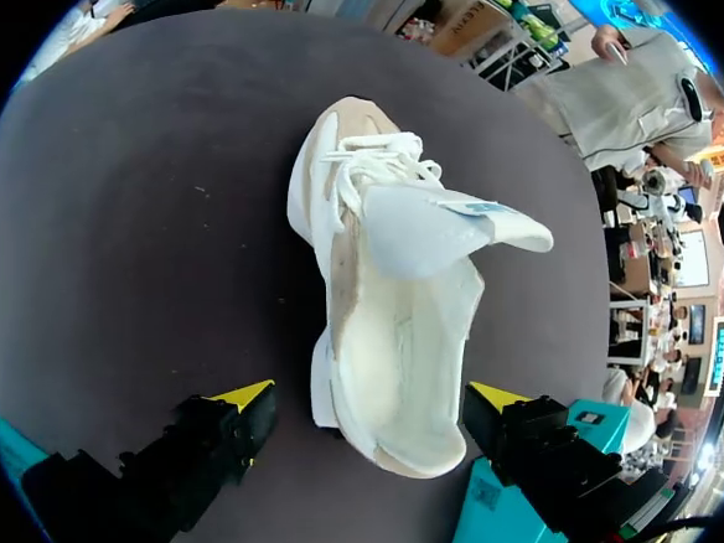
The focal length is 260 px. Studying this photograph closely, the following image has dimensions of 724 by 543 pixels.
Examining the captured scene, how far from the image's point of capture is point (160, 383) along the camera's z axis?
0.155m

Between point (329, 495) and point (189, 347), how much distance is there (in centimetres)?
19.3

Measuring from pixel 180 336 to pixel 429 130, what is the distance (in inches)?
13.46

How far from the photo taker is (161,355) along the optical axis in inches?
6.28

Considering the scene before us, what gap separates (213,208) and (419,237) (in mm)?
185

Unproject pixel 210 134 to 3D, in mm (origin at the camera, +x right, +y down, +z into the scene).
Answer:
(-143, -131, 193)

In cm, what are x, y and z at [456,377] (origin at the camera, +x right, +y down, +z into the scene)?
(6.1, 6.8, 15.1)

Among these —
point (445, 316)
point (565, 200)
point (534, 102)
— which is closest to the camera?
point (445, 316)

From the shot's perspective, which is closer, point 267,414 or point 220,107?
point 267,414

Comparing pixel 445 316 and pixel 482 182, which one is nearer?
pixel 445 316

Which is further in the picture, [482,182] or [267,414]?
[482,182]

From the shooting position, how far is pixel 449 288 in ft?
0.499

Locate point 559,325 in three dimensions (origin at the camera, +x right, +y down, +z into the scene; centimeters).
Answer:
(33.9, 8.8, 35.0)

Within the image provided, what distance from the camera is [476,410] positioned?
8.2 cm

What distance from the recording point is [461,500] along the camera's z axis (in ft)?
0.790

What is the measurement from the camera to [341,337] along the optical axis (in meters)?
0.114

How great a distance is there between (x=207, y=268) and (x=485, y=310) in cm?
28.9

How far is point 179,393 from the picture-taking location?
16.0 cm

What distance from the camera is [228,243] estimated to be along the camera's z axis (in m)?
0.192

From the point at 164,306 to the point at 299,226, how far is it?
0.429ft

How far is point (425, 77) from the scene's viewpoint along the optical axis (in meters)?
0.306

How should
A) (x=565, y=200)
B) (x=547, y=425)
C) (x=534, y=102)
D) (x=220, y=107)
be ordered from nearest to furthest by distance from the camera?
(x=547, y=425), (x=220, y=107), (x=565, y=200), (x=534, y=102)

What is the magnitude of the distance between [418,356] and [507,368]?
0.205 meters
